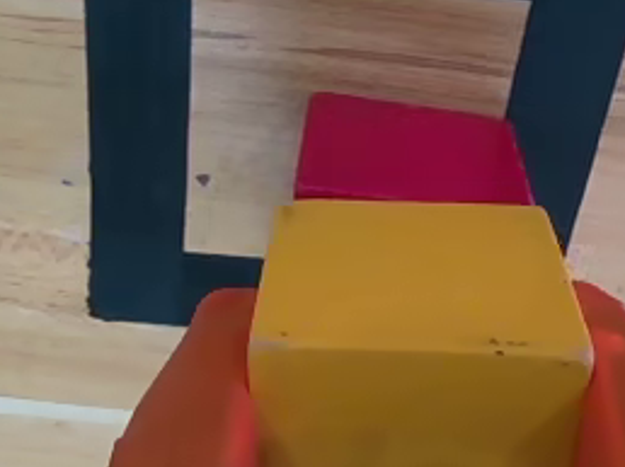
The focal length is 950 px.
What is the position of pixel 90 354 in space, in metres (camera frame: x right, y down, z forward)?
(-0.051, 0.028, 0.222)

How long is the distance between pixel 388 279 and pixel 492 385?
0.02 metres

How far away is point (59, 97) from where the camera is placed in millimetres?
190

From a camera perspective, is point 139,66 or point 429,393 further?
point 139,66

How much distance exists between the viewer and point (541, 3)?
175mm

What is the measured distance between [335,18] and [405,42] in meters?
0.01

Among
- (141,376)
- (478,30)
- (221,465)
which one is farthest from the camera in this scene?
(141,376)

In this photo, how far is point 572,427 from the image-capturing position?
116 millimetres

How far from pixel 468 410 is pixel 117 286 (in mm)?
115

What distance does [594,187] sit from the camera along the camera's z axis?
0.635 ft

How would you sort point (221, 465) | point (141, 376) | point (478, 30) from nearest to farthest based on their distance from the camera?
point (221, 465)
point (478, 30)
point (141, 376)

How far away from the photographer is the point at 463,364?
11.2cm

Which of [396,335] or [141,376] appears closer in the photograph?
[396,335]

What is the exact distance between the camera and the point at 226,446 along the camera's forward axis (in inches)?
4.22

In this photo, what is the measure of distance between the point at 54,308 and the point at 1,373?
25mm

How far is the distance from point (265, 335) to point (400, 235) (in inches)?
1.09

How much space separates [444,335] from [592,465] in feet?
0.08

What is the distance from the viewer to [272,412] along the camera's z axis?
118mm

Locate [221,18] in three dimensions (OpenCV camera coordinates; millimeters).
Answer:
(-17, -40, 180)

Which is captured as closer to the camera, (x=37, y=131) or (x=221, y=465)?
(x=221, y=465)

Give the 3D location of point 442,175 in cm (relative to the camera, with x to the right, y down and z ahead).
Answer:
(2.3, -1.0, 16.5)

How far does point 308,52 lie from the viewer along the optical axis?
182 millimetres

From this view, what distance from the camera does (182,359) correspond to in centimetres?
12.4
